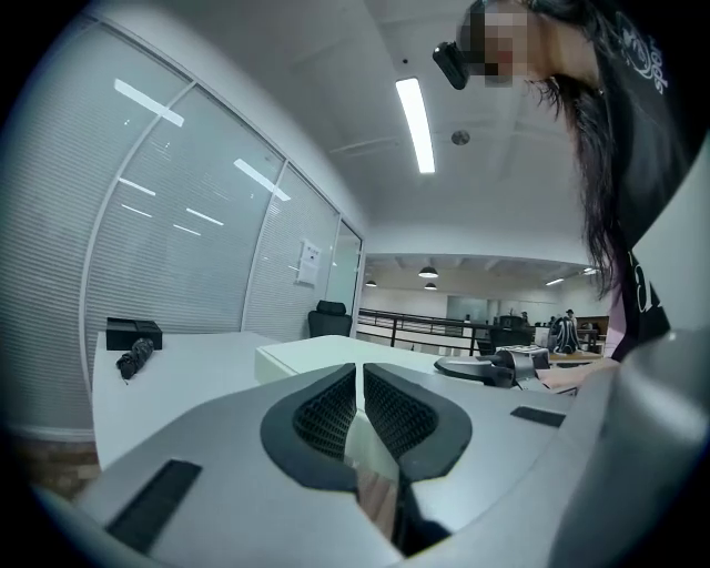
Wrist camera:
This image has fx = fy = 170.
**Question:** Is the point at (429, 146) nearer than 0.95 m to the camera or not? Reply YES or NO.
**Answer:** NO

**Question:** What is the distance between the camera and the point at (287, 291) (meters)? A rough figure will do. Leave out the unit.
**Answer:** 1.55

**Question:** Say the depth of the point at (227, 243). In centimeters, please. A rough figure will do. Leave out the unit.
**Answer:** 99

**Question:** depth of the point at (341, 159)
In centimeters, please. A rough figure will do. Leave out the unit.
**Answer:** 208

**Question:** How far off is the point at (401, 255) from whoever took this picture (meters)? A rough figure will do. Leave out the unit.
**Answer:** 2.84

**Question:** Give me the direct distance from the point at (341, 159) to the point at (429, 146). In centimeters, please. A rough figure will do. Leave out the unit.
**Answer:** 127

